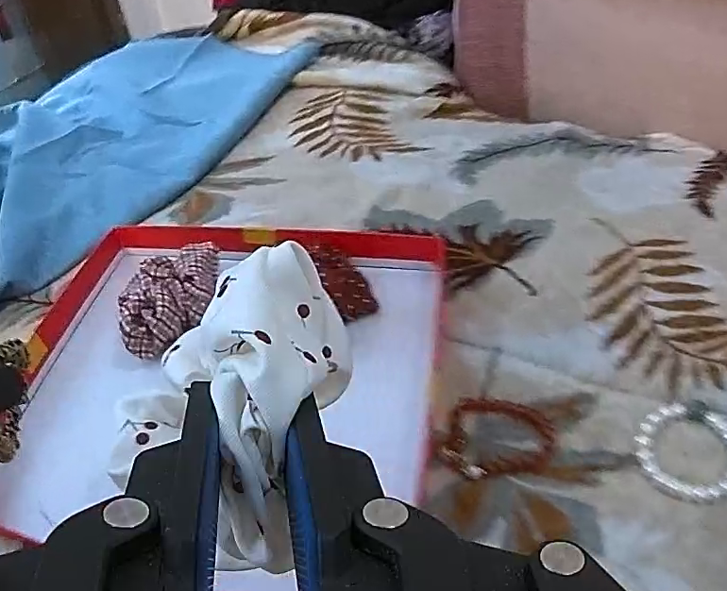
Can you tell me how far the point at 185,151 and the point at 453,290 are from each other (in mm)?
329

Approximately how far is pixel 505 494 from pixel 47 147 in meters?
0.565

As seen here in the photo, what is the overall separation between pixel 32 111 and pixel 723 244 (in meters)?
0.764

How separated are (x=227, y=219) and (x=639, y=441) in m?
0.368

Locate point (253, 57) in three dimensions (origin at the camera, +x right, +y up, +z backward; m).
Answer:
(-0.132, 0.303, -0.684)

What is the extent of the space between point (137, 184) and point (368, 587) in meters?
0.522

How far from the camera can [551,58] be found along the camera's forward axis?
0.575m

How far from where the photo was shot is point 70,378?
0.351 metres

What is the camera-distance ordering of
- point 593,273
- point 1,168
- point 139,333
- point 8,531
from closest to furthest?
1. point 8,531
2. point 139,333
3. point 593,273
4. point 1,168

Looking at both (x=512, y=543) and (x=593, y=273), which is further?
(x=593, y=273)

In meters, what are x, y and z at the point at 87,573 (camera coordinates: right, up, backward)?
(-0.032, -0.036, -0.061)

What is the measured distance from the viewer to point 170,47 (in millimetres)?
718

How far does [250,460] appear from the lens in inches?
4.34

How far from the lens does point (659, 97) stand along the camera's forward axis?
53.3 cm

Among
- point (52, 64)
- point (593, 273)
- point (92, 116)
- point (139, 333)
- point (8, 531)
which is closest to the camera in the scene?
point (8, 531)

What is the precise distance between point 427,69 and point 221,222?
33.6cm

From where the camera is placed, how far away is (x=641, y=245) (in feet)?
1.371

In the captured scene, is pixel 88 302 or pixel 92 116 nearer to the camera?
pixel 88 302

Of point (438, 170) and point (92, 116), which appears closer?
point (438, 170)

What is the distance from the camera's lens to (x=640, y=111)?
0.553 m

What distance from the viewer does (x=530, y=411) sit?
1.074 feet

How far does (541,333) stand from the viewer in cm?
36.8

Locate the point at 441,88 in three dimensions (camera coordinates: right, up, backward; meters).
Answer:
(0.098, 0.238, -0.647)
